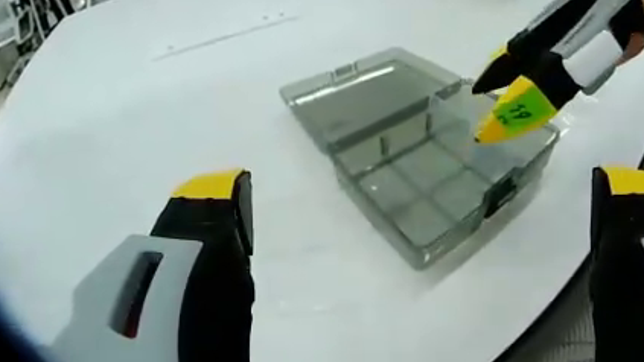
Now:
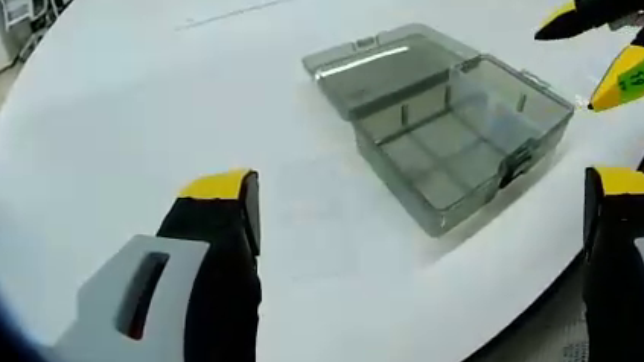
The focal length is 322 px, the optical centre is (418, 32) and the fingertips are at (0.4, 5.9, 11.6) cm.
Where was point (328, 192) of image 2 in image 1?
[308, 229]
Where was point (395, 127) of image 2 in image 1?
[374, 158]
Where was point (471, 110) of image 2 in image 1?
[453, 137]
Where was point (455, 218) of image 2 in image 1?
[440, 251]
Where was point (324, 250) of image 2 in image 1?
[309, 286]
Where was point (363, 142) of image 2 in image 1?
[341, 176]
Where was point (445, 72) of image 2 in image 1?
[424, 100]
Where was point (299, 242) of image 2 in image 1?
[283, 280]
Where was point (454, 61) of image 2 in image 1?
[433, 87]
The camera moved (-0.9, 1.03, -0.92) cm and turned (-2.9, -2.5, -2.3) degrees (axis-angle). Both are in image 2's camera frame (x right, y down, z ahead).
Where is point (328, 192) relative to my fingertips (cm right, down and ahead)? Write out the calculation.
Match in image 1: (308, 229)
Lens distortion: too large to triangulate
Depth by eye ~ 22.2 cm
Right of the camera ~ -7.1 cm
Down from the camera ~ 12.5 cm
Offset = (right, down, depth) - fingertips = (-7.1, 12.5, 22.2) - (0.4, 5.9, 11.6) = (-7.5, 6.6, 10.6) cm
Between the fingers? no
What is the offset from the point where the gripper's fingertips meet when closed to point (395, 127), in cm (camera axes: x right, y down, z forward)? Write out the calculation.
Match in image 1: (374, 158)
Lens distortion: too large to triangulate
Depth by eye ~ 28.2 cm
Right of the camera ~ -2.1 cm
Down from the camera ~ 8.6 cm
Offset = (right, down, depth) - fingertips = (-2.1, 8.6, 28.2) - (0.4, 5.9, 11.6) = (-2.5, 2.7, 16.6) cm
Between the fingers? no
